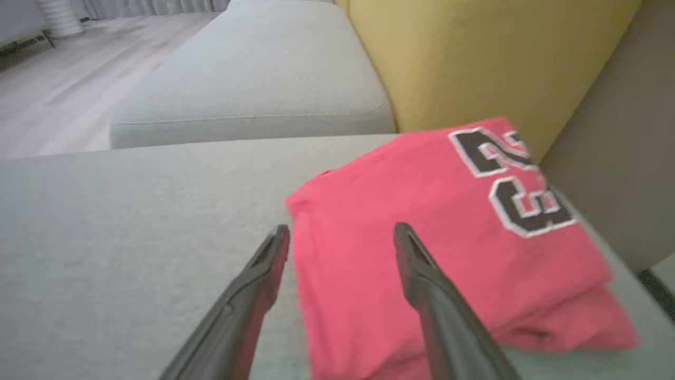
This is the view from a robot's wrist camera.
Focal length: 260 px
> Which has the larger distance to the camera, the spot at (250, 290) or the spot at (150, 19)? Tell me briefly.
The spot at (150, 19) is deeper.
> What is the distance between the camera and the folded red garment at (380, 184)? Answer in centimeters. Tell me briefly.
18.8 centimeters or so.
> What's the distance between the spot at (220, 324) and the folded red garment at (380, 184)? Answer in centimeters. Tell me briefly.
Looks like 14.5 centimeters.
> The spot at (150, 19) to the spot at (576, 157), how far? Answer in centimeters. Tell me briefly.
I'd say 362.3 centimeters.
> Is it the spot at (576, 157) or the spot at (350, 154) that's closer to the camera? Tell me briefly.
That's the spot at (350, 154).
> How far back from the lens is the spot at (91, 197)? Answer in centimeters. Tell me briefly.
Somewhere near 24.5 centimeters.
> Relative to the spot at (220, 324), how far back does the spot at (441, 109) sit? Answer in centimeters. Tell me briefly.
Estimated 37.3 centimeters.
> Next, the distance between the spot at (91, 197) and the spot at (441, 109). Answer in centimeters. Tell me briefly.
48.3 centimeters
